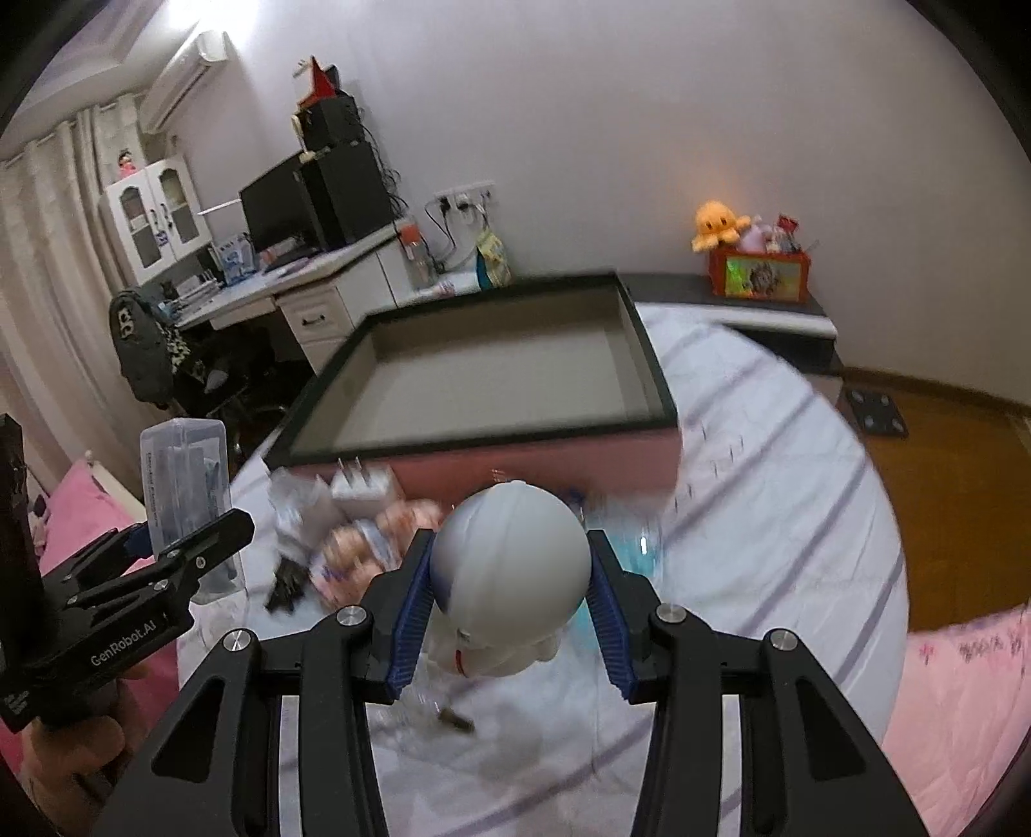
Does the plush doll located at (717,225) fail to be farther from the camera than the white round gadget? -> no
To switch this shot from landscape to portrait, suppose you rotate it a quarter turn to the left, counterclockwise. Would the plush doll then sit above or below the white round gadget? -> above
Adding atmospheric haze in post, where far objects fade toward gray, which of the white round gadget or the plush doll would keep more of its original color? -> the white round gadget
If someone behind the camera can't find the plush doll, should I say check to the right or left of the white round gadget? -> right
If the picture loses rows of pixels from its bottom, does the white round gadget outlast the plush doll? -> no
